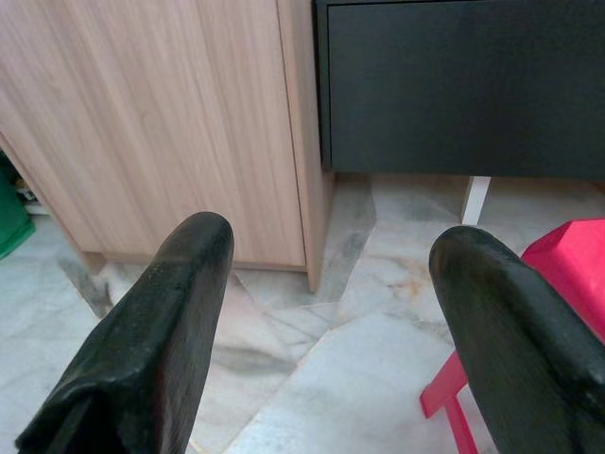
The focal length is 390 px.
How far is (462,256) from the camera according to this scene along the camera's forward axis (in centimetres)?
8.8

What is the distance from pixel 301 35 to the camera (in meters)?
0.557

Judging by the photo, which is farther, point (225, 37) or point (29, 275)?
point (29, 275)

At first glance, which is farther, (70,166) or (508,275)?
(70,166)

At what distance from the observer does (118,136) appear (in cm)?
65.2

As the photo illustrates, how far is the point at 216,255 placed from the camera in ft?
0.303

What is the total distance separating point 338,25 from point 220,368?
0.666 m

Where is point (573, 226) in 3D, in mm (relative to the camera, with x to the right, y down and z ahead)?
(253, 0, 359)

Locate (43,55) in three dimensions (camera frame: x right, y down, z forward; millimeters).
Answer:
(-390, -255, 567)

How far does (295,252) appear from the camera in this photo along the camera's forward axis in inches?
31.10

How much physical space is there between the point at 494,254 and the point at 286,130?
21.43 inches

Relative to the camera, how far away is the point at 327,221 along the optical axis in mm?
978

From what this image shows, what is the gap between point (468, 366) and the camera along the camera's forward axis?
0.089 meters

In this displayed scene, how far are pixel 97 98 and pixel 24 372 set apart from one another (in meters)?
0.577

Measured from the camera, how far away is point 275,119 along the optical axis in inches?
23.14

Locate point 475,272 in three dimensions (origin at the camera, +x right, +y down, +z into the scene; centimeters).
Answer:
(3.6, 1.0, 8.2)

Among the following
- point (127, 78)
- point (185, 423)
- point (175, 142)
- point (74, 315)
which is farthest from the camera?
point (74, 315)

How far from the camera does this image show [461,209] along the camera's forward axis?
1066mm

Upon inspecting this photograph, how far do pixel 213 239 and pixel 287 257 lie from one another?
0.716m

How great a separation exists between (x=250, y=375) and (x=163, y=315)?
2.418 ft

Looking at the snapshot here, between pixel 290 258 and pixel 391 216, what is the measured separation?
1.279 feet

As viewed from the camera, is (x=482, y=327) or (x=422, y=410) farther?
(x=422, y=410)

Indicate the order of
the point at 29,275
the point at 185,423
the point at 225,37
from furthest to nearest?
the point at 29,275, the point at 225,37, the point at 185,423
